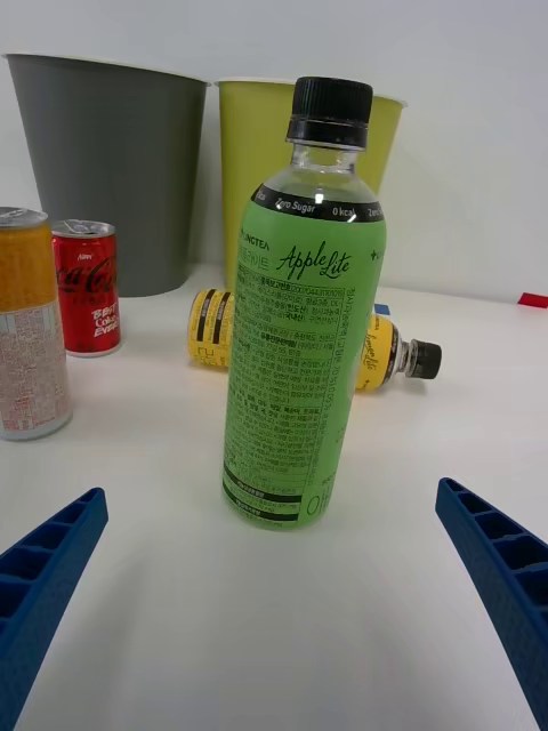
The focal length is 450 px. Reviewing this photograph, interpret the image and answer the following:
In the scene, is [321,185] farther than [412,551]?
No

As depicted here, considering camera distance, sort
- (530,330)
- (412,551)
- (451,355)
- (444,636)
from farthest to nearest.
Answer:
(530,330) → (451,355) → (412,551) → (444,636)

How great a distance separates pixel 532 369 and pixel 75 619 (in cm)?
45.8

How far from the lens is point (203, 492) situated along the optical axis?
0.259 metres

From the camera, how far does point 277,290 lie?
0.176 meters

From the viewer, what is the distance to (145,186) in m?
0.461

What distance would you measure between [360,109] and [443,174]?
49.5cm

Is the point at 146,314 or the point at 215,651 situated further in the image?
the point at 146,314

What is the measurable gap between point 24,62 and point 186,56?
0.703 ft

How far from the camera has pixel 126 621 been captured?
188mm

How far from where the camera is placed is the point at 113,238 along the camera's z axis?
1.187ft

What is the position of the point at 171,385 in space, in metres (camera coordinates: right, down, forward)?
(-0.080, 0.015, 0.358)

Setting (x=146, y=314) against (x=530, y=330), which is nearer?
(x=146, y=314)

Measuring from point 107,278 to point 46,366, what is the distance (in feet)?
0.400

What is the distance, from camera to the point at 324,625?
0.643 feet

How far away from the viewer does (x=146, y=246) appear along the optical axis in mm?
495

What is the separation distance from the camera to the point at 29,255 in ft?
0.768

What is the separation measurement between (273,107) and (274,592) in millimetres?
396

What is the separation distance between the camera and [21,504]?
236mm

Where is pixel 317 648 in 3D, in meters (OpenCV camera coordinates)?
(0.019, 0.118, 0.187)

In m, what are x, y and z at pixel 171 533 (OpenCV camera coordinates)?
(-0.052, 0.087, 0.231)

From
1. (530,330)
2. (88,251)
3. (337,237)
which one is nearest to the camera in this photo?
(337,237)

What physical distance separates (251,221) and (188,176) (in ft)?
1.231
